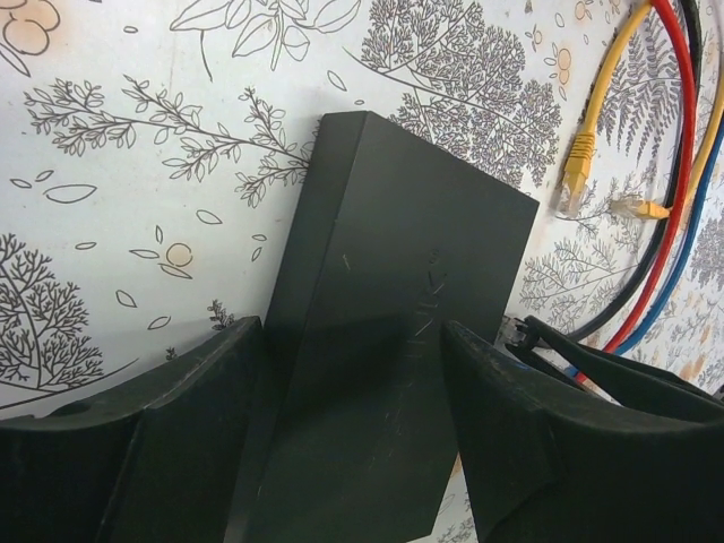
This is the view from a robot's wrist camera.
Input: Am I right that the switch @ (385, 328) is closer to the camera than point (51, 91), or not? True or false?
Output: false
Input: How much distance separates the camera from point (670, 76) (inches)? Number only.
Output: 11.2
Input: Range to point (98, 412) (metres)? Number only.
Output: 0.070
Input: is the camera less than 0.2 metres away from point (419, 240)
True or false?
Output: true
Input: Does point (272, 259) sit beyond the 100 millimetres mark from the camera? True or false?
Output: true
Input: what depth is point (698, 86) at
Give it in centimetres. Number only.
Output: 30.7
